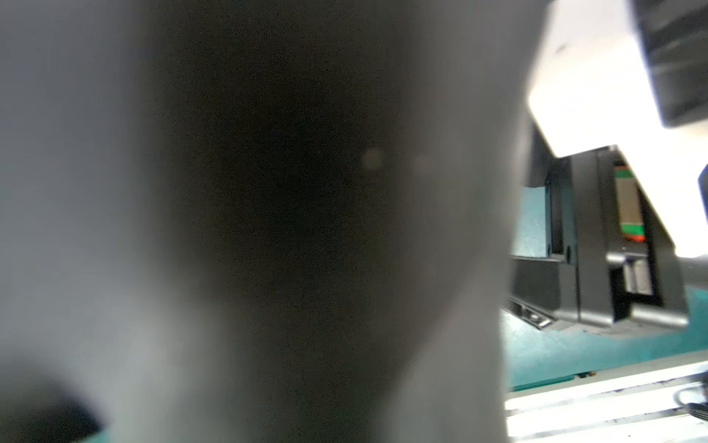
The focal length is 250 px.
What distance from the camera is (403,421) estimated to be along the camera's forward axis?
8.1 centimetres

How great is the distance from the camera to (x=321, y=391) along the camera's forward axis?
7.2 cm

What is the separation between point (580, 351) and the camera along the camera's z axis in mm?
250

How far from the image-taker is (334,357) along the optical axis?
0.073 m

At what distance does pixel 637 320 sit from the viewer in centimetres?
9.9

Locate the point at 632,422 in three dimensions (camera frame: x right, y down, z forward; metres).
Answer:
(0.285, 0.195, 0.250)

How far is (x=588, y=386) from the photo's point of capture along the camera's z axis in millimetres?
253

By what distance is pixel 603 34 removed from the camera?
0.064m

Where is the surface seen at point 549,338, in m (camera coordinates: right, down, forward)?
(0.204, 0.117, 0.254)

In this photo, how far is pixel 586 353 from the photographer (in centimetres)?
24.9

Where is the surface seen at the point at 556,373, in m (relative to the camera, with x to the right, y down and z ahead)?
(0.212, 0.151, 0.255)

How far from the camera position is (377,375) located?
77 millimetres
